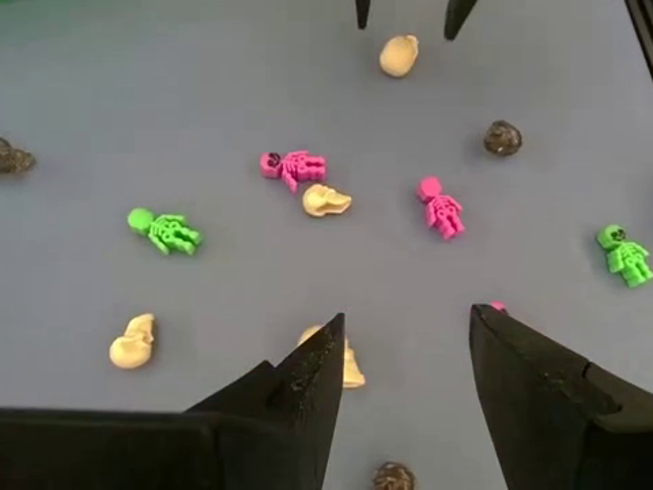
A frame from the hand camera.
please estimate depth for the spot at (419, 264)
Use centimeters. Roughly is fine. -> It's 23 cm away.
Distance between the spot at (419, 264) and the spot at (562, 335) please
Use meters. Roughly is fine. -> It's about 0.08 m.
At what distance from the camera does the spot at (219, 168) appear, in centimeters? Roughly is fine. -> About 24 cm.
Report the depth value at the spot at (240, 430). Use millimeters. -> I'd say 41 mm.
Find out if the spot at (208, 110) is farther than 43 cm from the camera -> No.
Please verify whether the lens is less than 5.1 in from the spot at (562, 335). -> No.
